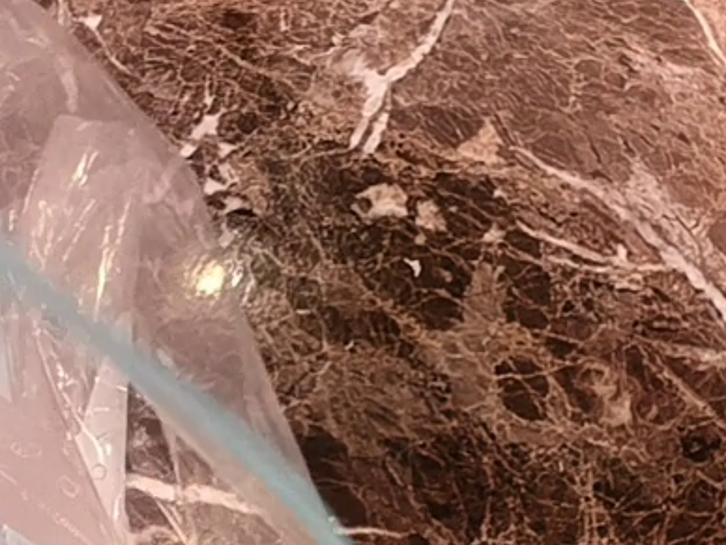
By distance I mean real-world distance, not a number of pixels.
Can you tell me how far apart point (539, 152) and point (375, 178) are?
5.2cm

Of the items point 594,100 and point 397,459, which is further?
point 594,100

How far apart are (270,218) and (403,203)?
0.041 m

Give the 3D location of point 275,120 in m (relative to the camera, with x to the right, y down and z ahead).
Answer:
(-0.029, -0.050, 0.207)

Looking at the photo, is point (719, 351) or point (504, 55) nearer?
point (719, 351)

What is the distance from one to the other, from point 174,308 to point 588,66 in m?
0.156

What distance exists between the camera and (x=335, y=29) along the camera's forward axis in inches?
8.41

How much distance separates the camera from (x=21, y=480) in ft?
0.610

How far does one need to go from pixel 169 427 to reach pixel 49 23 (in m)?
0.174

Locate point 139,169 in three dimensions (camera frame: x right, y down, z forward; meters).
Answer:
(-0.075, -0.035, 0.207)

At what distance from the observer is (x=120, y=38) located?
0.225 m

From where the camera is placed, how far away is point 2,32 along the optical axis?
0.231m

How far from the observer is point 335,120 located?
0.671ft

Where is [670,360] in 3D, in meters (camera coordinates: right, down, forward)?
(0.091, 0.025, 0.173)

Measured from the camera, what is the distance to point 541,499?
0.168 metres

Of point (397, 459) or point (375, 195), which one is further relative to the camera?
point (375, 195)

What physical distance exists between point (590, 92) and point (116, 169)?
16.0cm

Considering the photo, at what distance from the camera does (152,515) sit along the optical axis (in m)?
0.180

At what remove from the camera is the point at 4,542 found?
0.181m

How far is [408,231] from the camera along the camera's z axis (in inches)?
7.57

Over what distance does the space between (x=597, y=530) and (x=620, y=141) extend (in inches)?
4.73
